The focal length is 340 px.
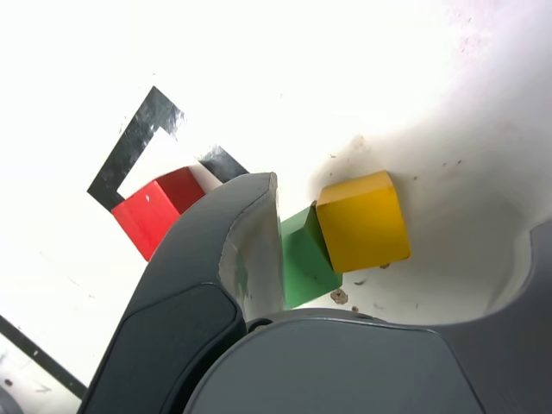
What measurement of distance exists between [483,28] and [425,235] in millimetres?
115

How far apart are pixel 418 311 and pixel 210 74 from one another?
0.203 meters

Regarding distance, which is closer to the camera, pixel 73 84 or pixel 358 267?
pixel 358 267

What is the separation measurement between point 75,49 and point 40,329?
245mm

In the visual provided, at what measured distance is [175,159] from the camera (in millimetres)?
226

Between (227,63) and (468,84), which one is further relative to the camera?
(227,63)

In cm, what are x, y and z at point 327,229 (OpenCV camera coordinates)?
(2.8, 1.2, 17.6)

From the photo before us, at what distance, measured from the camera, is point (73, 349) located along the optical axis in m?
0.302

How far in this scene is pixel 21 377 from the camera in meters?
0.329

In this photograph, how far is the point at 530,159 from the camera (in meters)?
0.182

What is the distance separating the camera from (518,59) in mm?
170

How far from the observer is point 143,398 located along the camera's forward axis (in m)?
0.056

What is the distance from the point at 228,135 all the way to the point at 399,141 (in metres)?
0.104

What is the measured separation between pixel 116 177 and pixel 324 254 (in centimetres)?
15.8

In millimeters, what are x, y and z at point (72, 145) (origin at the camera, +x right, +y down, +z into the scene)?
(-145, -45, 240)

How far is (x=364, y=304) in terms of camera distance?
22.8 cm

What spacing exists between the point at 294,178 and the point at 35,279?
24.3 cm

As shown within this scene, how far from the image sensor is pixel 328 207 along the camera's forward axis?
173 mm

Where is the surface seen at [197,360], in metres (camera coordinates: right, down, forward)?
(-0.014, 0.028, 0.060)

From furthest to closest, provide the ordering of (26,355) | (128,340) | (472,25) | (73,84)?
(26,355), (73,84), (472,25), (128,340)

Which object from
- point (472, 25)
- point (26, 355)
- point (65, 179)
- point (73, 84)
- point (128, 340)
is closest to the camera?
point (128, 340)

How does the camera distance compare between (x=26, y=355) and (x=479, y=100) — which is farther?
(x=26, y=355)

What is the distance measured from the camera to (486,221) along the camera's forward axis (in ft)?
0.643
